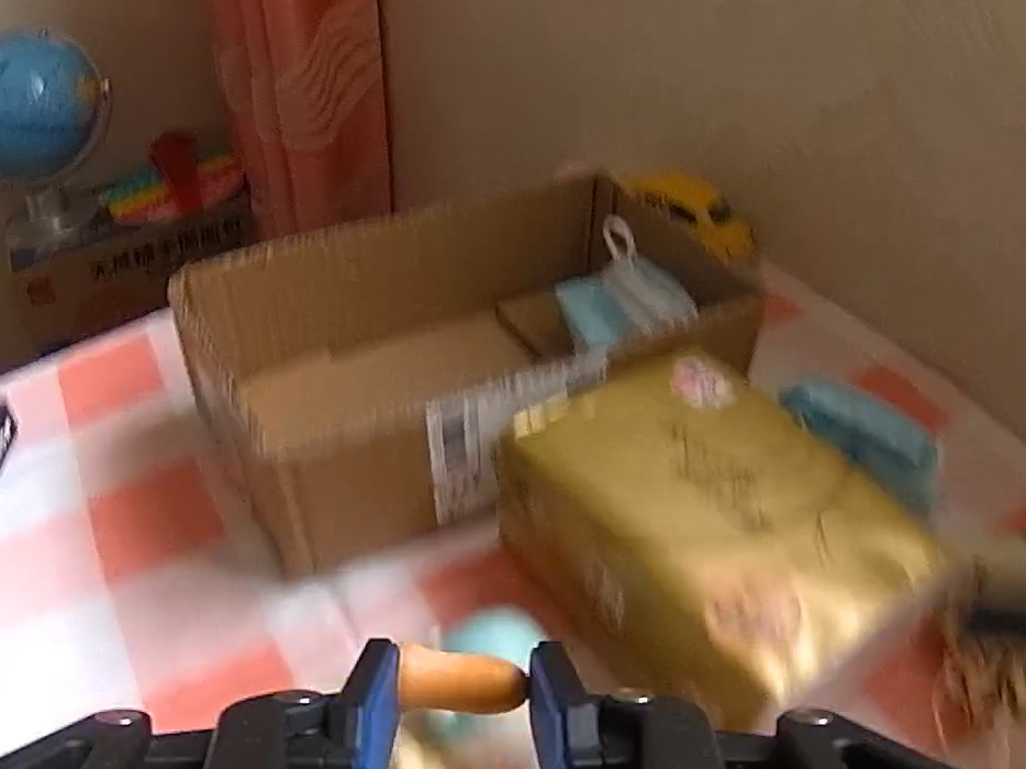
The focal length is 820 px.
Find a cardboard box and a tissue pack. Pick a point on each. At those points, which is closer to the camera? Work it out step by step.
Cardboard box: at (365, 377), depth ≈ 39.2 cm
Tissue pack: at (706, 542), depth ≈ 23.6 cm
Comparison: 23.6 < 39.2
Closer: tissue pack
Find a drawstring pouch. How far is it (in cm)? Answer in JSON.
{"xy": [1014, 673], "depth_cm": 22.1}
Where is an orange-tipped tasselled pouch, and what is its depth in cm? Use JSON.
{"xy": [458, 681], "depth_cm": 15.1}
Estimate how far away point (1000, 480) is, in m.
0.333
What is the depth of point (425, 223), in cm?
38.4
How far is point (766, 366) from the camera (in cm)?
40.2
